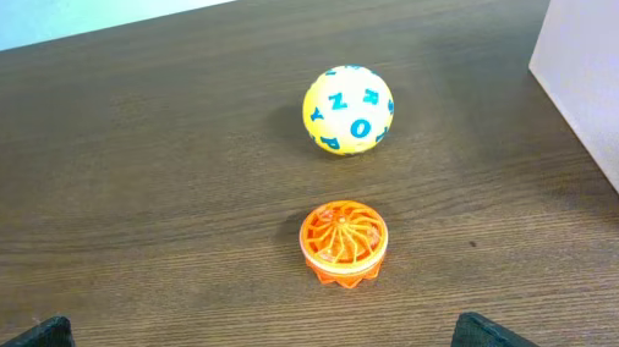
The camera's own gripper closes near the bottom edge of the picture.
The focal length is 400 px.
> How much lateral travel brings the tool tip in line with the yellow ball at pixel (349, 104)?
Best guess: 0.054 m right.
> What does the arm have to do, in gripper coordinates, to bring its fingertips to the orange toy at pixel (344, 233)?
It's 0.044 m right, 0.049 m down and 0.127 m forward.
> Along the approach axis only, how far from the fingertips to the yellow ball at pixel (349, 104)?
Roughly 0.195 m.
